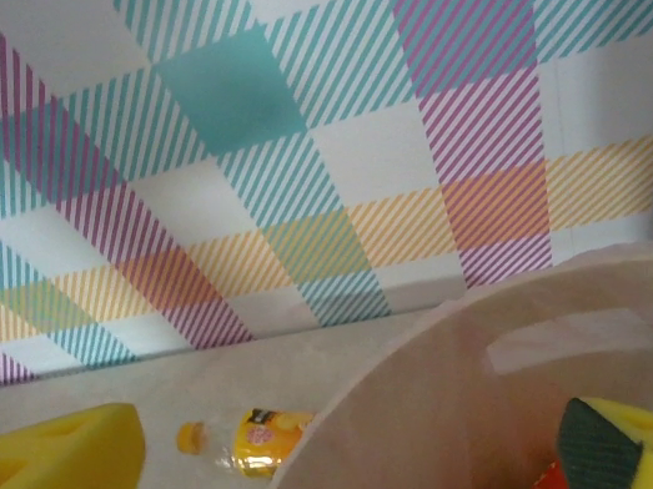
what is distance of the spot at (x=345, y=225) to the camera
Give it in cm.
46.4 cm from the camera.
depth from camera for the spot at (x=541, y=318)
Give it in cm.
The depth is 18.3 cm.
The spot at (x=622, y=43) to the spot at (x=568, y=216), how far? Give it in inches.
Around 6.4 in.
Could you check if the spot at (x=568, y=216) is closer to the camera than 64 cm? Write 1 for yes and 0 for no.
1
